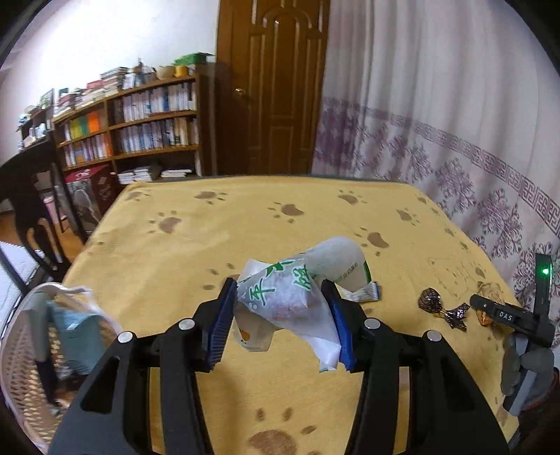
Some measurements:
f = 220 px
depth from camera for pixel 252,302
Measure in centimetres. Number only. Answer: 10.0
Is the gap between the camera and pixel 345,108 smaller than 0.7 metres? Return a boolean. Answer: false
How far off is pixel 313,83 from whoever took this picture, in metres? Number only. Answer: 1.334
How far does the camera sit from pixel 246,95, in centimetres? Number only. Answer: 136.8
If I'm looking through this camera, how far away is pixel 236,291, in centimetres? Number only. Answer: 10.7
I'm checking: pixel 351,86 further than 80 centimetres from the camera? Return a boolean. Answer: true
